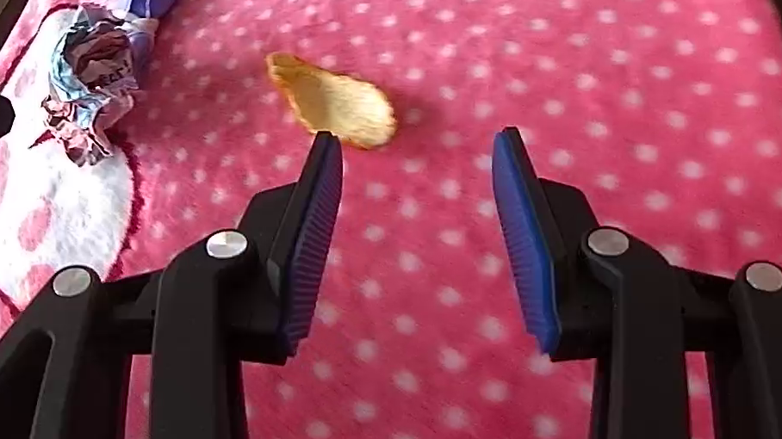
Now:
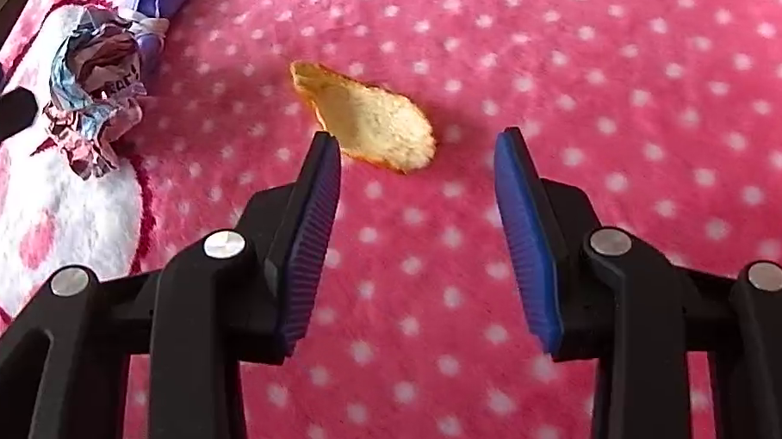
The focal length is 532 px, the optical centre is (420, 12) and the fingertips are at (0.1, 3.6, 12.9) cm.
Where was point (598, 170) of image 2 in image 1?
[544, 147]
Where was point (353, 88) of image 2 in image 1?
[324, 77]
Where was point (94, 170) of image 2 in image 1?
[88, 158]
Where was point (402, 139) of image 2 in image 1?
[366, 121]
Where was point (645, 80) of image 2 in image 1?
[592, 65]
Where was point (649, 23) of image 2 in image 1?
[598, 14]
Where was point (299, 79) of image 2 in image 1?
[275, 69]
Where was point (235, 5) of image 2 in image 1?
[220, 6]
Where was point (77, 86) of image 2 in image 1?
[74, 77]
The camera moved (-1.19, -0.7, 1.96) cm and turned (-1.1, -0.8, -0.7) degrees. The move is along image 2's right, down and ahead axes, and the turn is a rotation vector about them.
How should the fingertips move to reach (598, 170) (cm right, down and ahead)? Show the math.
In image 1: (544, 147)
Lens distortion: too large to triangulate
Depth ≈ 16.2 cm
Right of the camera ≈ 5.8 cm
Down from the camera ≈ 5.2 cm
From the fingertips = (right, down, depth) − fingertips = (5.8, 5.2, 16.2) − (0.1, 3.6, 12.9) = (5.7, 1.6, 3.3) cm
Between the fingers? no
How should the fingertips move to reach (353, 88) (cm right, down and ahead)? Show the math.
In image 1: (324, 77)
Lens distortion: small
Corrected for the turn = (324, 77) rotated by (1.1, 0.8, 0.7) degrees = (331, 65)
Shift in y = 65 − 88 = -23 px
Pixels from centre = 65 − 12 = 53 px
Depth = (focal length × move down − pixels from centre × move ahead) ÷ shift = (532 × (-0.7) − 53 × 1.96) ÷ (-23) = (-372.4 − 103.88) ÷ (-23) = -476.28 ÷ (-23) = 20.7 cm
Right of the camera = (x − centre x) × depth ÷ focal length = (353 − 420) × 20.7 ÷ 532 = -2.6 cm
Down from the camera = (y − centre y) × depth ÷ focal length = (88 − 12) × 20.7 ÷ 532 = 3.0 cm
From the fingertips = (right, down, depth) − fingertips = (-2.6, 3.0, 20.7) − (0.1, 3.6, 12.9) = (-2.7, -0.6, 7.8) cm
Between the fingers? no
